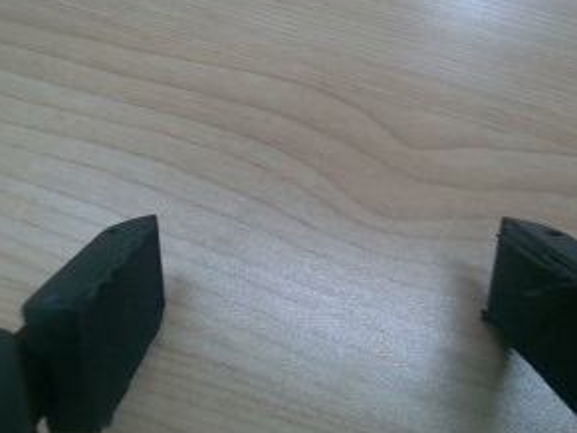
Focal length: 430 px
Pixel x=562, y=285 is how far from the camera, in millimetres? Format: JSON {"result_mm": 68}
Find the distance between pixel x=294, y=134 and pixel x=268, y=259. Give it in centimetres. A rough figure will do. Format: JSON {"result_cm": 4}
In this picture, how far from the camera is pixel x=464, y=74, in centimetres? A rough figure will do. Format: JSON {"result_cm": 14}
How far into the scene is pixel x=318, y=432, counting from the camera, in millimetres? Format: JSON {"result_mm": 92}
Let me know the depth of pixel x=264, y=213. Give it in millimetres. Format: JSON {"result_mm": 116}
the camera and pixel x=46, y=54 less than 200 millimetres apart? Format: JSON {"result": true}
